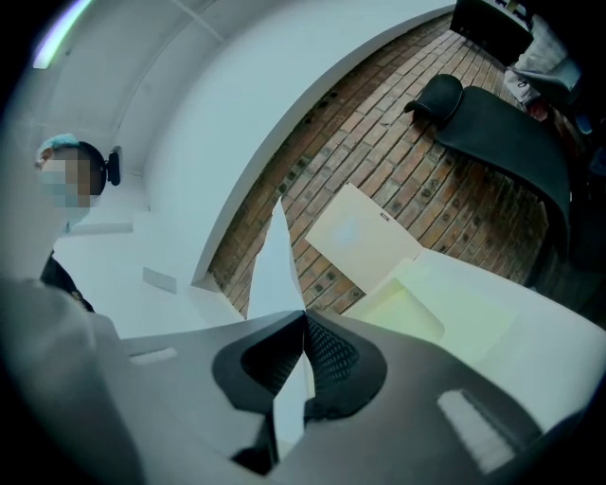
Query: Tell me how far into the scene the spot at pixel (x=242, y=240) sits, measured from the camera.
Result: 71.4 cm
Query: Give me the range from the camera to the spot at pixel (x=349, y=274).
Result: 47.2 cm
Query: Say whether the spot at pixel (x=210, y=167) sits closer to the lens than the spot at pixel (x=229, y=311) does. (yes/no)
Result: Yes
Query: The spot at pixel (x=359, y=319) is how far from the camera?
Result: 37.4 cm
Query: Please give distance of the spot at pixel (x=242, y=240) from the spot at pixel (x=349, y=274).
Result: 55.2 cm
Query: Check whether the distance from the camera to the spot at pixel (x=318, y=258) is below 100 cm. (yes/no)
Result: Yes
